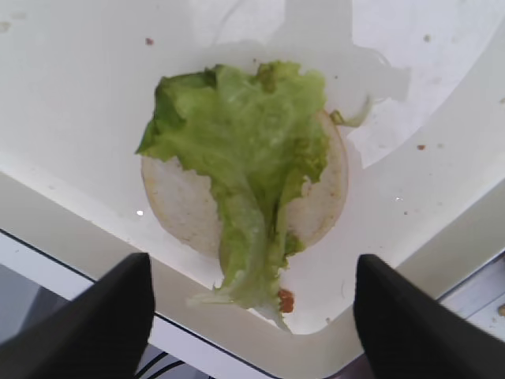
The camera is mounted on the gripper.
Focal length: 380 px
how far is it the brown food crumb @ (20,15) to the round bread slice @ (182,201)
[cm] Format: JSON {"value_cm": 10.2}
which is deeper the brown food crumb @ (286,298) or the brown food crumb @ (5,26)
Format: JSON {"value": "brown food crumb @ (286,298)"}
